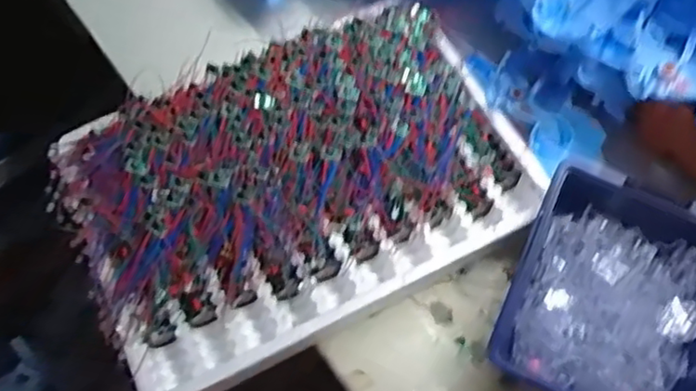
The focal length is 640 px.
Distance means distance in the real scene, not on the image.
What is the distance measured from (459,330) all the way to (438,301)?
0.093 feet

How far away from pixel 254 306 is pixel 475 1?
1.238 ft

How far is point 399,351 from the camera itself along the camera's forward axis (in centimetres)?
49.5

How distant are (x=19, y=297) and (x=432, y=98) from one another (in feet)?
3.105

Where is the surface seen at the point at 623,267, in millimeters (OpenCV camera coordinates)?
(207, 54, 478)

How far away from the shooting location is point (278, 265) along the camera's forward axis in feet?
1.612

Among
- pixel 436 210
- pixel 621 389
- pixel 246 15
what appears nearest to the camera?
pixel 621 389

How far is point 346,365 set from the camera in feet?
1.612

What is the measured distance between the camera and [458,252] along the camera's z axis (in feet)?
1.597

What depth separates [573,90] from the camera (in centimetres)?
55.0

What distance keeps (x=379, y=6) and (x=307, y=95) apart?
0.118 meters

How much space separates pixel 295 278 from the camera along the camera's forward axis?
19.40 inches

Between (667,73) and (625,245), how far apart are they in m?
0.141

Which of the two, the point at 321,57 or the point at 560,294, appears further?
the point at 321,57

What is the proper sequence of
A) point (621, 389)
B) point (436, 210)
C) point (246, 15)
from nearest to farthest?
point (621, 389) → point (436, 210) → point (246, 15)

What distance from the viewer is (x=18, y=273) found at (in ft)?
3.675

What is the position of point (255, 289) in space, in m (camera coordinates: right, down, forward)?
(-0.071, 0.071, 0.489)

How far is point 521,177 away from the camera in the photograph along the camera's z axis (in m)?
0.531

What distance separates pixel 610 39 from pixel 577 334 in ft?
0.726

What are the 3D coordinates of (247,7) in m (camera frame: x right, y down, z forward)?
(-0.109, -0.204, 0.687)

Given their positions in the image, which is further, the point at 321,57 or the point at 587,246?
the point at 321,57

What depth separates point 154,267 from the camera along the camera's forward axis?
0.476m

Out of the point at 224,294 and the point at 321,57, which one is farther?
the point at 321,57
